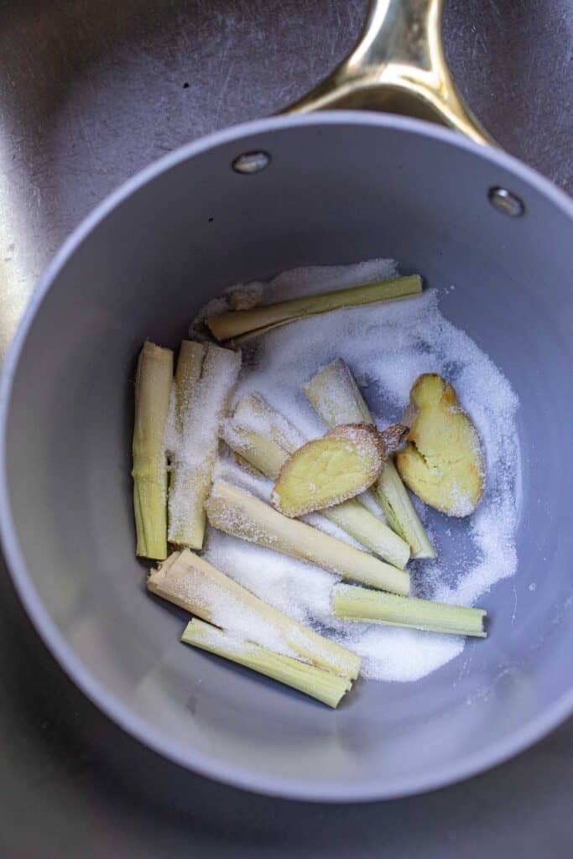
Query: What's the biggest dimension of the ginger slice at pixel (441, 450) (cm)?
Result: 4.6 cm
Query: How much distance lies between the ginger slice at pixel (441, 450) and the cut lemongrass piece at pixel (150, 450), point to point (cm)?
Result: 9.3 cm
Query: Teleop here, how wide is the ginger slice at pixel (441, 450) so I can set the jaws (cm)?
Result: 2.7 cm
